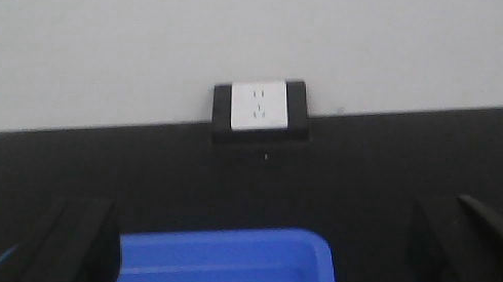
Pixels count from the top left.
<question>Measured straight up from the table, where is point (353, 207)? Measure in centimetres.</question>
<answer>Relative to the table, the height of point (353, 207) is 0.0 cm.</answer>
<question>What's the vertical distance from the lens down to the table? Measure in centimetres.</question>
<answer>The camera is 37.7 cm above the table.</answer>
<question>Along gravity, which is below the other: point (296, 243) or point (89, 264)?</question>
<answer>The one that's lower is point (296, 243).</answer>
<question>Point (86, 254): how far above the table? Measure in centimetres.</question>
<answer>Measured up from the table, point (86, 254) is at 31.4 cm.</answer>
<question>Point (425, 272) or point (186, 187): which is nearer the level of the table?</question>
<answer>Of point (425, 272) and point (186, 187), point (186, 187) is lower.</answer>
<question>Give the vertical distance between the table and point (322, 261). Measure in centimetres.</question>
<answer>Measured up from the table, point (322, 261) is at 3.4 cm.</answer>
